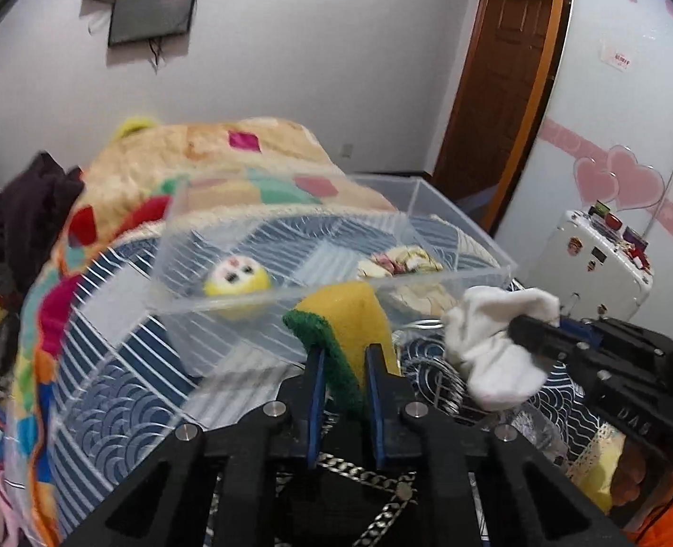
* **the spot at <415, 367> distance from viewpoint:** 20.6 centimeters
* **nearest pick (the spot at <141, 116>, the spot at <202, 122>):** the spot at <141, 116>
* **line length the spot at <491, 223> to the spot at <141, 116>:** 179.0 centimeters
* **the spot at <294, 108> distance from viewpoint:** 145.3 centimeters
